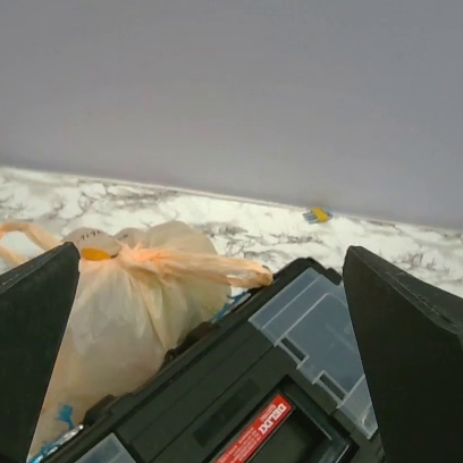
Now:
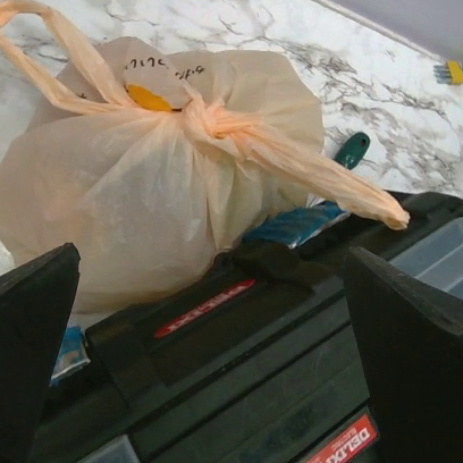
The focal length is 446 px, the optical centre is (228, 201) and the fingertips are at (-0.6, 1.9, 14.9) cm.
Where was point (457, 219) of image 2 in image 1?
[307, 269]
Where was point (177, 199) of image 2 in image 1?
[125, 307]
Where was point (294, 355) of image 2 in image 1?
[216, 364]
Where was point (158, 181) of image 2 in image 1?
[110, 298]
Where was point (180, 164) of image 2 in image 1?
[122, 285]
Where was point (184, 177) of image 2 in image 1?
[126, 292]
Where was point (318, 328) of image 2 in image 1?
[228, 346]
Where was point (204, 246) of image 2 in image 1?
[154, 346]
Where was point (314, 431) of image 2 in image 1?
[245, 409]
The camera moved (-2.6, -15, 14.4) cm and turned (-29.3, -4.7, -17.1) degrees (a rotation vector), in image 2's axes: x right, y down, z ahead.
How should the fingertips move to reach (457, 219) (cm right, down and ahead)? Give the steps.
In image 1: (307, 269)
Lens distortion: small
Corrected for the turn = (307, 269) rotated by (29.3, 4.7, 17.1) degrees = (360, 64)
Disparity in y = 64 − 219 = -155 px
Pixels from centre = 64 − 201 = -137 px
Depth = (focal length × move down − pixels from centre × move ahead) ÷ disparity = (446 × (-15) − (-137) × 14.4) ÷ (-155) = (-6690 − (-1972.8)) ÷ (-155) = -4717.2 ÷ (-155) = 30.4 cm
Right of the camera = (x − centre x) × depth ÷ focal length = (457 − 228) × 30.4 ÷ 446 = 15.6 cm
Down from the camera = (y − centre y) × depth ÷ focal length = (219 − 201) × 30.4 ÷ 446 = 1.2 cm
From the fingertips = (right, down, depth) − fingertips = (15.6, 1.2, 30.4) − (-0.6, 1.9, 14.9) = (16.2, -0.7, 15.5) cm
Between the fingers? no
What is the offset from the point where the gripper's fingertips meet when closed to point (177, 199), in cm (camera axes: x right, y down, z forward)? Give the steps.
In image 1: (125, 307)
Lens distortion: small
Corrected for the turn = (125, 307) rotated by (29.3, 4.7, 17.1) degrees = (169, 47)
Disparity in y = 47 − 199 = -152 px
Pixels from centre = 47 − 201 = -154 px
Depth = (focal length × move down − pixels from centre × move ahead) ÷ disparity = (446 × (-15) − (-154) × 14.4) ÷ (-152) = (-6690 − (-2217.6)) ÷ (-152) = -4472.4 ÷ (-152) = 29.4 cm
Right of the camera = (x − centre x) × depth ÷ focal length = (177 − 228) × 29.4 ÷ 446 = -3.4 cm
Down from the camera = (y − centre y) × depth ÷ focal length = (199 − 201) × 29.4 ÷ 446 = -0.1 cm
From the fingertips = (right, down, depth) − fingertips = (-3.4, -0.1, 29.4) − (-0.6, 1.9, 14.9) = (-2.8, -2.0, 14.5) cm
Between the fingers? no
